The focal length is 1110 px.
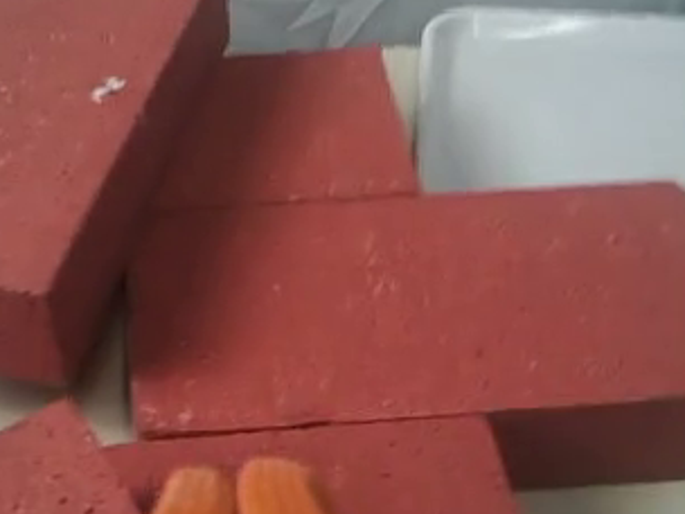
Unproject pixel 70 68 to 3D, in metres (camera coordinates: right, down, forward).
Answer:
(-0.113, -0.079, 0.456)

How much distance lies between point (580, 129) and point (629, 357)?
8.34 inches

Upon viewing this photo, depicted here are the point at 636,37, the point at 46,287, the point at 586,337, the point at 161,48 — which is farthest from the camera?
the point at 636,37

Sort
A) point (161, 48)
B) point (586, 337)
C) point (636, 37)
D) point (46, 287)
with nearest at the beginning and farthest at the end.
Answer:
point (46, 287)
point (586, 337)
point (161, 48)
point (636, 37)

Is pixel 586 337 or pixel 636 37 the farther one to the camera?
pixel 636 37

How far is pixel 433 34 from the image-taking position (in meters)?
0.65

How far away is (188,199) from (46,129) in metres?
0.07

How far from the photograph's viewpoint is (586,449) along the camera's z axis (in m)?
0.41

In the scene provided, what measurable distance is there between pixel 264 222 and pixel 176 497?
1.176 feet

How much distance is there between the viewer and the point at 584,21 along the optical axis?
2.156ft

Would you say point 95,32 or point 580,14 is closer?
point 95,32

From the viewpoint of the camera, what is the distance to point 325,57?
55.6cm

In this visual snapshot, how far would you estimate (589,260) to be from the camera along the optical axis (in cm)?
44.8

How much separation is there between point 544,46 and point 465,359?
0.985 feet

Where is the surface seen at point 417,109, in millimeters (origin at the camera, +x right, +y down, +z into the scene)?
(40, -79, 602)

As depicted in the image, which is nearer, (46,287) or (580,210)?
(46,287)

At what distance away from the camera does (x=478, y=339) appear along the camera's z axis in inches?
16.34

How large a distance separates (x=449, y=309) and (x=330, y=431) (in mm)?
75

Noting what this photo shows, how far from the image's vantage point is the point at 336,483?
0.37 m

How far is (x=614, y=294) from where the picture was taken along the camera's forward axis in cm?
43.4

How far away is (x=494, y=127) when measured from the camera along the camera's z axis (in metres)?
0.59

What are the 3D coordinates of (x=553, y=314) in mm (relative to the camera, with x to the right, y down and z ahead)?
(78, 22, 425)

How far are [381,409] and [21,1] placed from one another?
25.5cm
